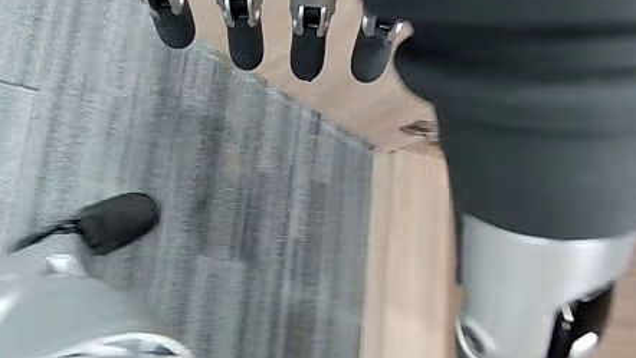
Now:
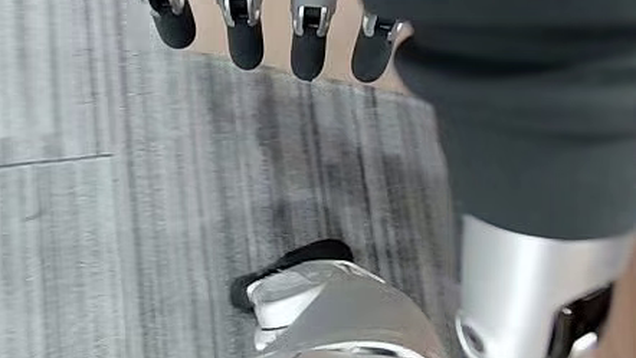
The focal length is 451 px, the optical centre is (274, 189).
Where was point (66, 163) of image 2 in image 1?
out of view
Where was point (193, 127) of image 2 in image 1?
[137, 91]
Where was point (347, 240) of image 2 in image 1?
[258, 250]
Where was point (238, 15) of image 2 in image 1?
on the gripper
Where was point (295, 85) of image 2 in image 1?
[251, 88]
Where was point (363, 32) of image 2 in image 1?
on the gripper
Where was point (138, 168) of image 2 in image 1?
[65, 114]
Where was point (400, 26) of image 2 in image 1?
on the gripper
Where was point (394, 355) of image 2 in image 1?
moved
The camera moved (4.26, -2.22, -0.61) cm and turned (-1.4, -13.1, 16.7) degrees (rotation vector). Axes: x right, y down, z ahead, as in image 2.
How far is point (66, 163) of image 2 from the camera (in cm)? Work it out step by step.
Same point in image 1: out of view, so can't triangulate
Depth by eye ≈ 66.3 cm
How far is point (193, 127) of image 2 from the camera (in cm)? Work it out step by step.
Same point in image 1: (137, 91)
Lens distortion: small
Without the rotation = (137, 91) rotated by (1.4, 13.1, -16.7) degrees = (220, 112)
Shift in x = 220 - 193 = 27 px
Pixels from centre = 220 - 274 = -54 px
Depth = (focal length · move right - pixels from centre · move ahead) / shift = (451 · 4.26 - (-54) · (-0.61)) / 27 = (1921.26 - 32.94) / 27 = 1888.32 / 27 = 69.9 cm
